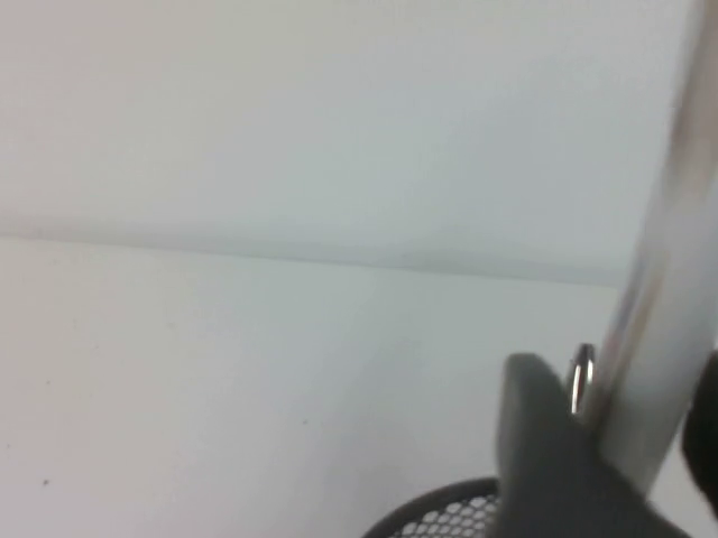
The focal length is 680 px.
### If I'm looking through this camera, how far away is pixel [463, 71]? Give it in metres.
The depth is 0.415 metres.

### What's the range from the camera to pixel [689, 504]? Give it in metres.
Approximately 0.300 metres.

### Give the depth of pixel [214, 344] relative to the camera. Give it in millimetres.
It's 461 millimetres away.

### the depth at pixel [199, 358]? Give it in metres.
About 0.449 metres from the camera.

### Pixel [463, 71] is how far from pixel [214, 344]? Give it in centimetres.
I get 24.0 centimetres.

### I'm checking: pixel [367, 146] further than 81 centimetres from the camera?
no

